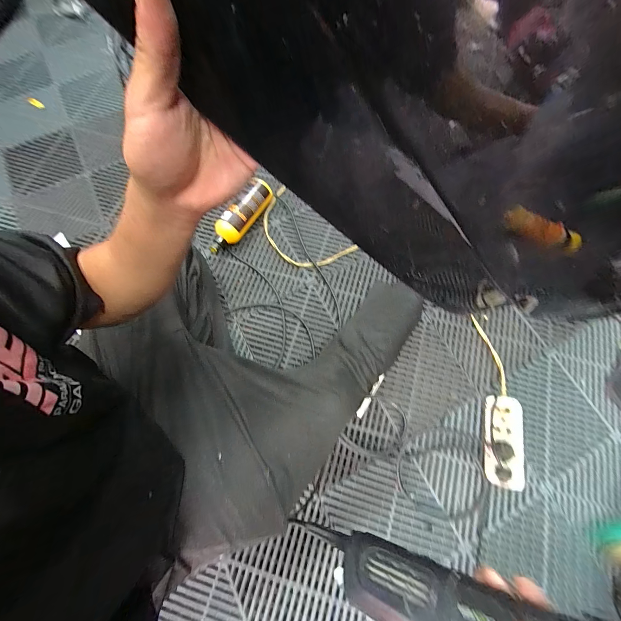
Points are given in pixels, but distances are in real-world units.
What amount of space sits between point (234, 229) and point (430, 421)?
0.610m

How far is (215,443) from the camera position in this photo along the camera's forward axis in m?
0.370

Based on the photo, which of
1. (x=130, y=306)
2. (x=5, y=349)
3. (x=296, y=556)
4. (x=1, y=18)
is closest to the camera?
(x=5, y=349)

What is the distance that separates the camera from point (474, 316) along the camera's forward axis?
63.1 cm

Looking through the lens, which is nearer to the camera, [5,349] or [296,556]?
[5,349]

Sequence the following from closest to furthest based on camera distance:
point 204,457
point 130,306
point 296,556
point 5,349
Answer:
point 5,349
point 130,306
point 204,457
point 296,556

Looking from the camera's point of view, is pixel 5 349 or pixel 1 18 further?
pixel 1 18

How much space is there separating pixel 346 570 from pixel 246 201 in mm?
686

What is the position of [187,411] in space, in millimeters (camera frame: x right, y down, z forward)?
(-177, 145, 388)

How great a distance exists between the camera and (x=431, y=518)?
51.2cm

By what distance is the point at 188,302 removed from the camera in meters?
0.521

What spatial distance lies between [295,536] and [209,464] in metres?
0.279

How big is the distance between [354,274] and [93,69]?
1046mm

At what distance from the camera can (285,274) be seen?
2.180ft

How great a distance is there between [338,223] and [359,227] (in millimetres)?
21

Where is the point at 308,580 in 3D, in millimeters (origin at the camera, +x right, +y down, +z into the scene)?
(-3, 480, 483)

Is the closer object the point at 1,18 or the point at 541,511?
the point at 541,511

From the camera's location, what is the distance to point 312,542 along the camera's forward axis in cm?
49.7

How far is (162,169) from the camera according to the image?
6.96 inches

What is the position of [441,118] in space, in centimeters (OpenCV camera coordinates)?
(7.1, -10.5, 14.8)

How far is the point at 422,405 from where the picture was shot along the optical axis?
1.884 ft

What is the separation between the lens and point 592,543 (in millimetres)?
490

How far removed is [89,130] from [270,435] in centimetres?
100.6
